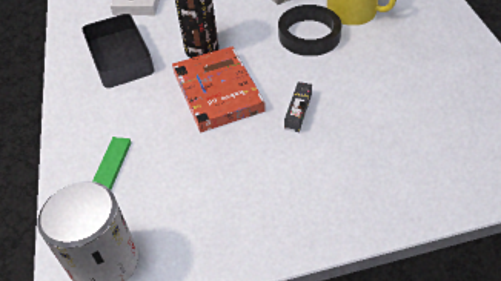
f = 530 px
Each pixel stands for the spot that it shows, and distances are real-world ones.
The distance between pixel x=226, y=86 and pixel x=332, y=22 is 8.5 inches.
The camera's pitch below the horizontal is 51°.
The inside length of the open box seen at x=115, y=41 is 4.6 inches.
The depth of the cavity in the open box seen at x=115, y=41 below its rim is 1.2 inches.
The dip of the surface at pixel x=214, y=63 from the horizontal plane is 0°.
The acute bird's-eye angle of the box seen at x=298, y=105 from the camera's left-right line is 73°.
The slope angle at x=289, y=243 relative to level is 0°.
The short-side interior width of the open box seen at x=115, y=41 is 2.9 inches.
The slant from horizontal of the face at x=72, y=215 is 0°.
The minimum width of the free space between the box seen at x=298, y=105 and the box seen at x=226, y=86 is 1.4 inches.
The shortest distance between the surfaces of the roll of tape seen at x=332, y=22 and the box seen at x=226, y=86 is 3.1 inches.
